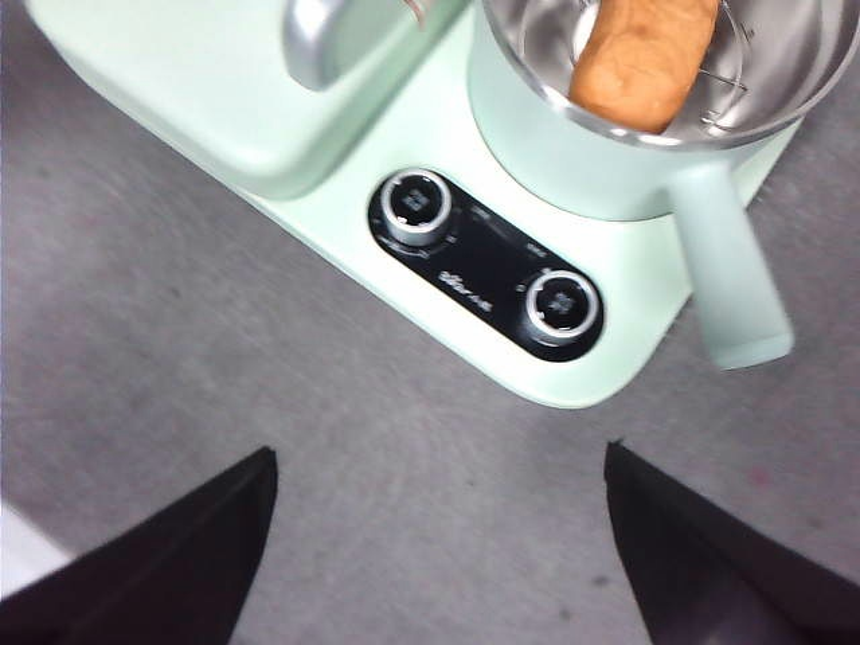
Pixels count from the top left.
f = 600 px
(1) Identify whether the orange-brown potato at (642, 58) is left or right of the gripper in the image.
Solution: right
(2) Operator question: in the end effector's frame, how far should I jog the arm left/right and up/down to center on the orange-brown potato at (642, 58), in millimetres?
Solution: 79 mm right and 82 mm up
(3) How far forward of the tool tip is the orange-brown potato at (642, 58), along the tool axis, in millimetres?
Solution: 156 mm
